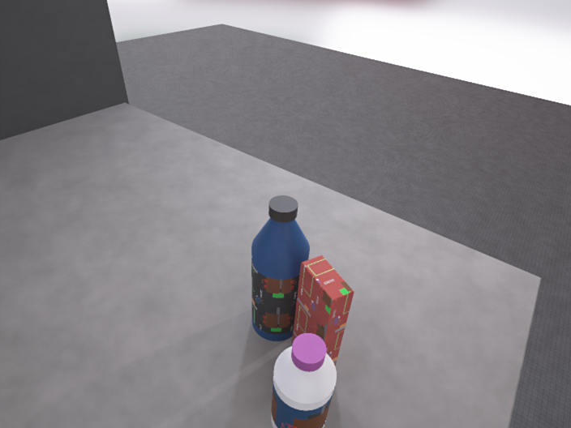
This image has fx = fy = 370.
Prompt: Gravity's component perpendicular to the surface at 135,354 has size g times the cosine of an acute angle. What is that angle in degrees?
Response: 0

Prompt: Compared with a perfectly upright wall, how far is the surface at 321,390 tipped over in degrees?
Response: 33

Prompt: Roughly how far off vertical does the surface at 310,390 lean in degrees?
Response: 33

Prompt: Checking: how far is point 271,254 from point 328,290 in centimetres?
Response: 7.3

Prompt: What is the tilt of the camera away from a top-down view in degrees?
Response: 53

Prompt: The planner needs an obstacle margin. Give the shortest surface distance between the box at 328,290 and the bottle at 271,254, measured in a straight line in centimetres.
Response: 0.9

